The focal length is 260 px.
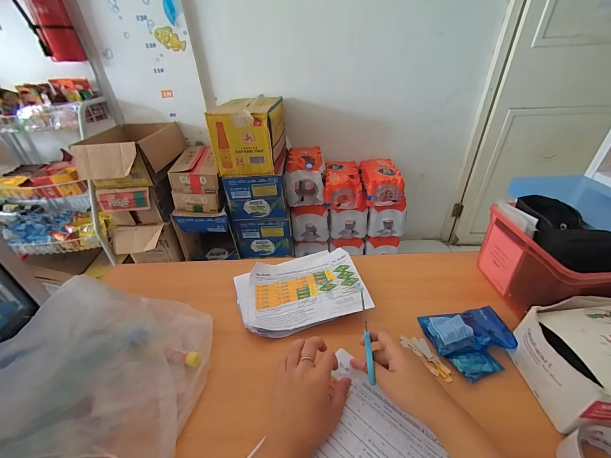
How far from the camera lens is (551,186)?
640 millimetres

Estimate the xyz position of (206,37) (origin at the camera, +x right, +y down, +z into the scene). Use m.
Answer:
(-0.476, -0.923, 1.272)

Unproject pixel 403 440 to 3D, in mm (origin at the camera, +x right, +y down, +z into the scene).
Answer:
(120, 258, 322)

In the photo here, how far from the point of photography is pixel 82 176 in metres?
1.165

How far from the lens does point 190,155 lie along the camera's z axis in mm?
1319

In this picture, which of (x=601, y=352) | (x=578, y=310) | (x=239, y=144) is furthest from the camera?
(x=239, y=144)

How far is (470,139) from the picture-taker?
1462mm

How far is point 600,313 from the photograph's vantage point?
1.126 ft

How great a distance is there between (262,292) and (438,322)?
312mm

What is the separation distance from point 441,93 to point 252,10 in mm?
1062

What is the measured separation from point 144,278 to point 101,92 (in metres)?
1.344

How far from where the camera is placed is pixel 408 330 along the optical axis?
0.440m

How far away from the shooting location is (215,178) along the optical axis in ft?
3.913

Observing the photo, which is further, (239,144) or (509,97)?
(509,97)

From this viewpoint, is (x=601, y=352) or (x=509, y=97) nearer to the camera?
(x=601, y=352)

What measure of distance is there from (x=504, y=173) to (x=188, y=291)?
166.6 centimetres

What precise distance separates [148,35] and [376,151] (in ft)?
4.360

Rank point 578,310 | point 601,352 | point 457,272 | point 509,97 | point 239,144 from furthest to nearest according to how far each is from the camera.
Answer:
point 509,97
point 239,144
point 457,272
point 578,310
point 601,352

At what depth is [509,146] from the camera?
139.5 cm

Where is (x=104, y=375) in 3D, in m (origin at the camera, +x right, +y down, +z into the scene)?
(-0.263, 0.191, 0.345)

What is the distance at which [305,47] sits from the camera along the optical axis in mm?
1420

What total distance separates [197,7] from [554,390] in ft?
5.579

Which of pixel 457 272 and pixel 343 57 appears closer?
pixel 457 272
